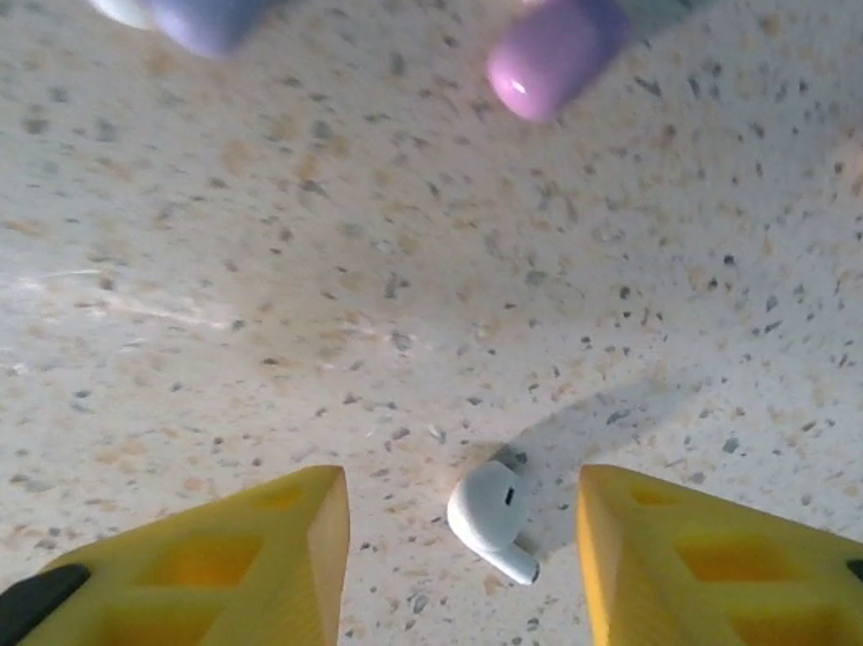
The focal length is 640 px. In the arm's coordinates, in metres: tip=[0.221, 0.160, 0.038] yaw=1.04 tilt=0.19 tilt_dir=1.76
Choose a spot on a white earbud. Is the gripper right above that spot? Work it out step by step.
White earbud: at (486, 508)
Going straight down, the gripper lands at: (438, 391)
Error right in the image ≈ 0.008 m
Error up in the image ≈ -0.023 m
Image right, in the arm's axes = (cos(yaw), sin(yaw)) = (cos(1.04), sin(1.04)) = (0.506, 0.862)
Image up, in the arm's axes = (-sin(yaw), cos(yaw)) = (-0.862, 0.506)
Move = error right × image right + error up × image up = 0.008 × (0.506, 0.862) + (-0.023) × (-0.862, 0.506) = (0.024, -0.005) m
Goal = tip + move = (0.221, 0.160) + (0.024, -0.005) = (0.245, 0.155) m
Length of the move = √(0.024² + (-0.005)²) = 0.025 m
Lined up (within 0.02 m)? 0.025 ≥ 0.02, so no
